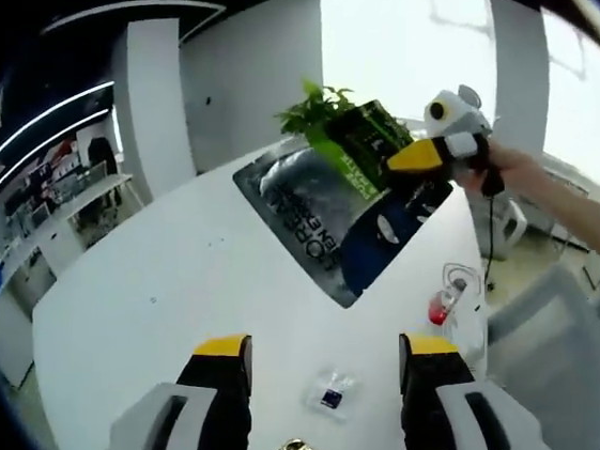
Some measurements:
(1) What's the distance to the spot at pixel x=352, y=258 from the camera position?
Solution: roughly 14.6 centimetres
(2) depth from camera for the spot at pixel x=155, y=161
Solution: roughly 211.1 centimetres
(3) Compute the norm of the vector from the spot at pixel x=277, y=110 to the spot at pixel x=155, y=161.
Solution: roughly 148.7 centimetres
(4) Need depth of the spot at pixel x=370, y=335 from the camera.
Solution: roughly 29.2 centimetres
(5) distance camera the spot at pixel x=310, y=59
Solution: roughly 186.4 centimetres
